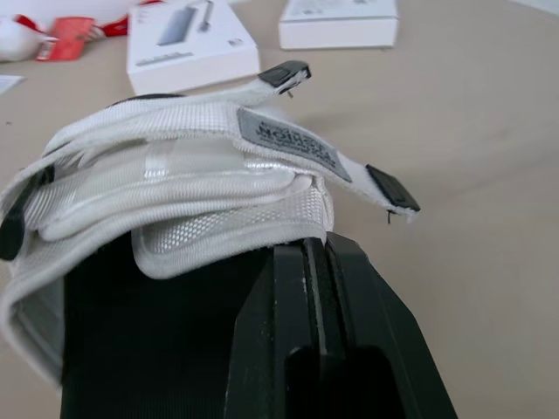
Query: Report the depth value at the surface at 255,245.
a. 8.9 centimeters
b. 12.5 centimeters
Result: a
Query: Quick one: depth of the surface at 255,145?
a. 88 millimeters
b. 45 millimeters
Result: a
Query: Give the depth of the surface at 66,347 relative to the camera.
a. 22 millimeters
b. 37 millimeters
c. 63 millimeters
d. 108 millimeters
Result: d
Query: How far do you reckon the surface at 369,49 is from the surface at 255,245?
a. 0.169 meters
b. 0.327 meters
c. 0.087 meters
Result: b
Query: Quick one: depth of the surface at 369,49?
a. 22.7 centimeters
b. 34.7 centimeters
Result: b
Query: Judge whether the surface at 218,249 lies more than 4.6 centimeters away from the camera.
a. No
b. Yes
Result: b
